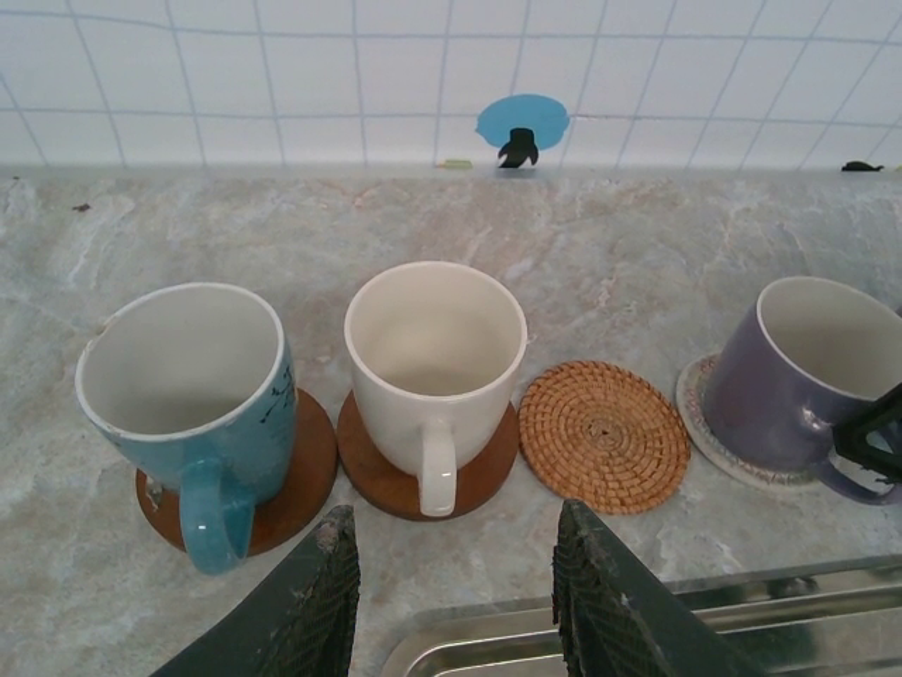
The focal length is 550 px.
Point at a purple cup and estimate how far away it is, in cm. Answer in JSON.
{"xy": [802, 374], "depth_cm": 27.0}
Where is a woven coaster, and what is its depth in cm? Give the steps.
Position in the image: (603, 433)
Opposite edges: (521, 403), (685, 470)
Size in the image = √((685 - 521)² + (470 - 403)²) = 177 px
Real size ≈ 10.6 cm
Distance = focal length × real size / size in the image = 550 × 10.6 / 177 = 32.9 cm
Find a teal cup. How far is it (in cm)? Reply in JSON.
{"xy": [190, 387], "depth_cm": 28.2}
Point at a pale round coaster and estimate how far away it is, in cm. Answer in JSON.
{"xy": [699, 423], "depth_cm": 34.9}
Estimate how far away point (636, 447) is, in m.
0.339
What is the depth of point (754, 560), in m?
0.303
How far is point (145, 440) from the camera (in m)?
0.201
